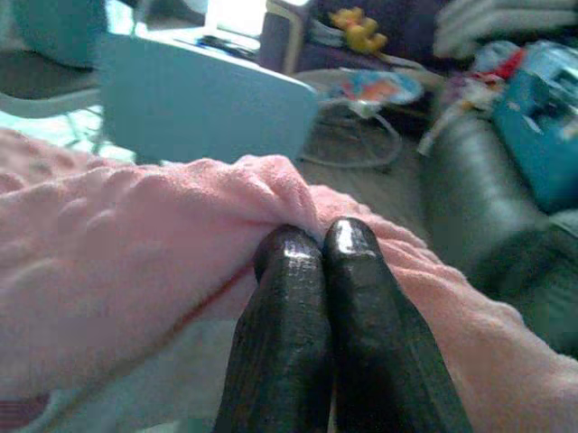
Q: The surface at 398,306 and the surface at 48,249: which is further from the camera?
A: The farther one is the surface at 48,249.
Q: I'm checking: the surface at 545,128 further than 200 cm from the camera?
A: No.
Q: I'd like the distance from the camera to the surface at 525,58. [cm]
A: Maybe 107.2 cm.
